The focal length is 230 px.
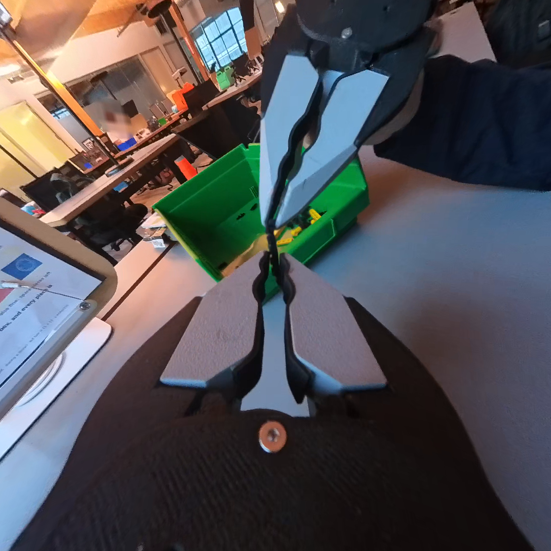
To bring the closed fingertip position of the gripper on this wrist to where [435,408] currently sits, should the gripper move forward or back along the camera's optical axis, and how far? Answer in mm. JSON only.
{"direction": "back", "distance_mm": 94}

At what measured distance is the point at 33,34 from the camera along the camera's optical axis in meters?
4.158

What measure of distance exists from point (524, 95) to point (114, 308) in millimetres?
614

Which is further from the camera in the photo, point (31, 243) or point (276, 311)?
point (31, 243)

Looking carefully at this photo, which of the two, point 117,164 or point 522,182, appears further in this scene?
point 117,164

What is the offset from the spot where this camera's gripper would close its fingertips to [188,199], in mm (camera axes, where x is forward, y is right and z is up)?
(284, -164, 129)

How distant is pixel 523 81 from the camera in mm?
204

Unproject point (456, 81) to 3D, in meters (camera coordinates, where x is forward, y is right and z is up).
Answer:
(0.212, 0.166, 0.178)

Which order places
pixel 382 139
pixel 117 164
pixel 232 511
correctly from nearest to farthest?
pixel 232 511 < pixel 382 139 < pixel 117 164

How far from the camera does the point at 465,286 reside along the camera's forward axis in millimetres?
202

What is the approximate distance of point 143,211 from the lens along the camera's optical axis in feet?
7.026

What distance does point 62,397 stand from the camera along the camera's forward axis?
32.0cm

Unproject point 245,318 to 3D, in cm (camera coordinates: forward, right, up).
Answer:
(8.5, -1.1, -1.6)

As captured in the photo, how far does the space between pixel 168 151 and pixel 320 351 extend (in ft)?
7.275

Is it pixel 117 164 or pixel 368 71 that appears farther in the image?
pixel 117 164

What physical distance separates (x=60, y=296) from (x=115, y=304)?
0.137 meters

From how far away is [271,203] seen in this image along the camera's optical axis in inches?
5.59

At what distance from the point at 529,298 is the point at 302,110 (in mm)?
216

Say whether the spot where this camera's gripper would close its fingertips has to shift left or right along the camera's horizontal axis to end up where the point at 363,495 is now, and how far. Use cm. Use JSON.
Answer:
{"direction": "right", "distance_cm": 1.6}

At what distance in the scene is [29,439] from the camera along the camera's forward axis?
29.0cm

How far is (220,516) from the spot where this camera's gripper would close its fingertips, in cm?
12.6

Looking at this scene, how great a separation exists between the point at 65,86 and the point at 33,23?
1.084 metres

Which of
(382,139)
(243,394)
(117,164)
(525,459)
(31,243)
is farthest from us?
(117,164)

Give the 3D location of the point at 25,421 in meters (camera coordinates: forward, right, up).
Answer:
(0.311, -0.336, -0.196)

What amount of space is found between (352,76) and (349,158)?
0.045m

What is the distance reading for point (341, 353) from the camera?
7.3 centimetres

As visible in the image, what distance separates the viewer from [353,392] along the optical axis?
0.063 metres
